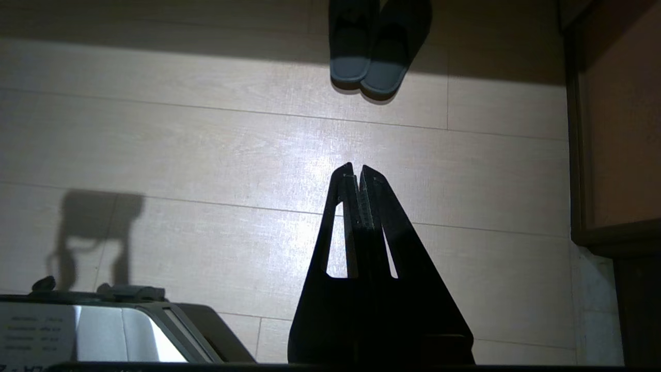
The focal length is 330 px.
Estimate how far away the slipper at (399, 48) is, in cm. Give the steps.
True span ≈ 9.2 cm
Endpoints: (374, 41), (416, 53)
Span in pixels = √((416 − 374)² + (53 − 41)²) = 44 px
Distance from the camera = focal length × true span / span in pixels = 330 × 9.2 / 44 = 69.0 cm
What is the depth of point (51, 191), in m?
0.643
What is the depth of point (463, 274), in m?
0.609
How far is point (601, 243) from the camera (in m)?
0.577
